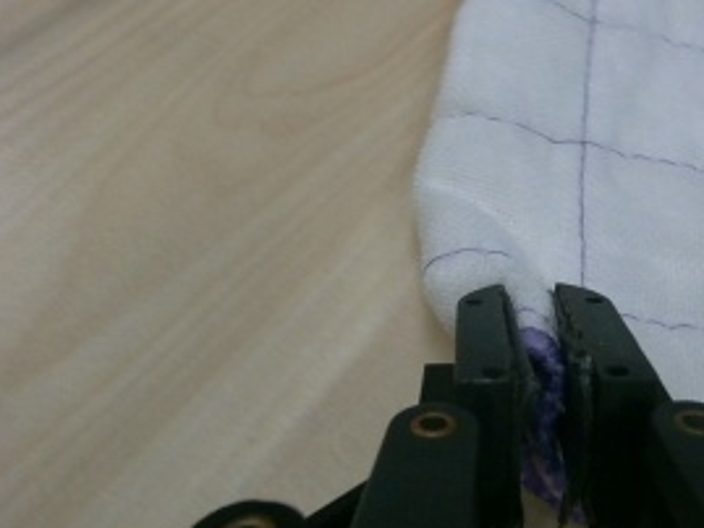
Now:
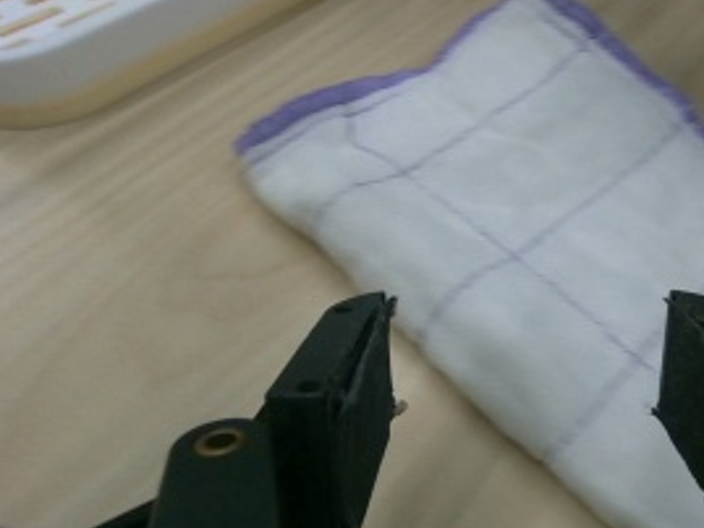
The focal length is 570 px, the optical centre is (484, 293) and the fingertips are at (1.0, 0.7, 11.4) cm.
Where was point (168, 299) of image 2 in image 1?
[221, 116]
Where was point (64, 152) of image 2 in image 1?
out of view
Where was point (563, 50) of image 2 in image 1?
out of view
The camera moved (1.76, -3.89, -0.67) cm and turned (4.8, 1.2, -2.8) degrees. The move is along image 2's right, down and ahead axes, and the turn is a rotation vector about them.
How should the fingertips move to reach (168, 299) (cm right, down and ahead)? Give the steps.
Match in image 1: (221, 116)
Lens distortion: small
Without the rotation = (221, 116) rotated by (-4.8, -1.2, 2.8) degrees = (220, 153)
Parallax in y = 153 - 299 = -146 px
Pixels from centre = 153 - 293 = -140 px
Depth = (focal length * move down - pixels from centre * move ahead) / parallax = (570 * (-3.89) - (-140) * (-0.67)) / (-146) = (-2217.3 - 93.8) / (-146) = -2311.1 / (-146) = 15.8 cm
Right of the camera = (x - centre x) * depth / focal length = (168 - 484) * 15.8 / 570 = -8.8 cm
Down from the camera = (y - centre y) * depth / focal length = (299 - 293) * 15.8 / 570 = 0.2 cm
From the fingertips = (right, down, depth) - fingertips = (-8.8, 0.2, 15.8) - (1.0, 0.7, 11.4) = (-9.8, -0.5, 4.4) cm
Is that point where the fingertips would close? no
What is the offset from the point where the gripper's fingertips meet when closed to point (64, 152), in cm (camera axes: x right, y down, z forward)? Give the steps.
Match in image 1: out of view, so can't triangulate
Depth: about 17.8 cm
Right of the camera: about -13.3 cm
Down from the camera: about -4.4 cm
From the fingertips = (right, down, depth) - fingertips = (-13.3, -4.4, 17.8) - (1.0, 0.7, 11.4) = (-14.3, -5.1, 6.4) cm
Is that point where the fingertips would close? no
